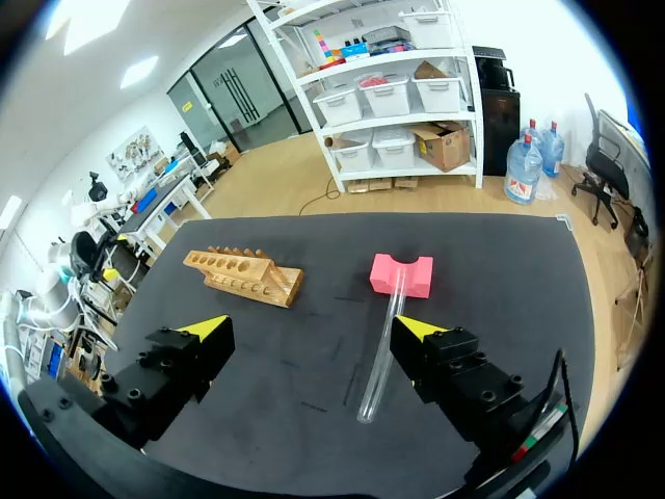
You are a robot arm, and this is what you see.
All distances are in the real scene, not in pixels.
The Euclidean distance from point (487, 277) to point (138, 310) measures 89.0 cm.
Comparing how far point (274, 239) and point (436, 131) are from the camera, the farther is point (436, 131).
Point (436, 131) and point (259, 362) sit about 153.8 cm from each other.
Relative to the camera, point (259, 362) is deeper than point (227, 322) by 19.2 cm.
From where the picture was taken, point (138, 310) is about 51.3 cm away.
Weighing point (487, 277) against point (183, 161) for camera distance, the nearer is point (487, 277).
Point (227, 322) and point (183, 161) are 361.2 cm apart.
